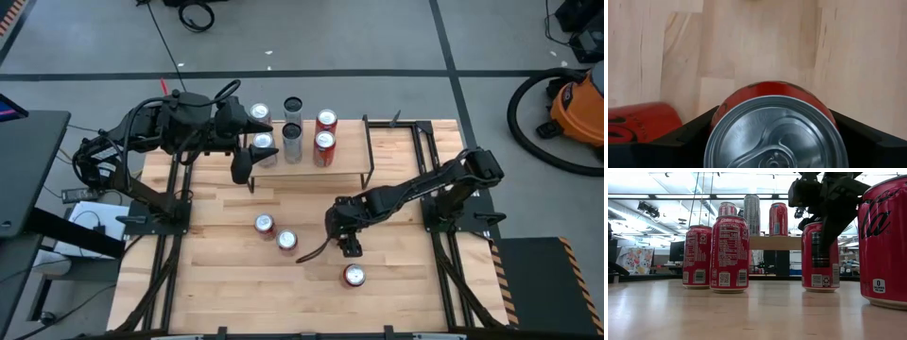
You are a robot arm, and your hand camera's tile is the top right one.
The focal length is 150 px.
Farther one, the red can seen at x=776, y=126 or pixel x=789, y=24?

pixel x=789, y=24

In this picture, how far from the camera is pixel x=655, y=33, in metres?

about 0.186 metres

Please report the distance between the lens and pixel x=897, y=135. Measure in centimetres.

about 17.2 centimetres

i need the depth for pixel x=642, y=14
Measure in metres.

about 0.187 metres

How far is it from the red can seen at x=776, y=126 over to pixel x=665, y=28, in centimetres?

about 19.1 centimetres

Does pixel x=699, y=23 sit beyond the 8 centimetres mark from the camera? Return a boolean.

true

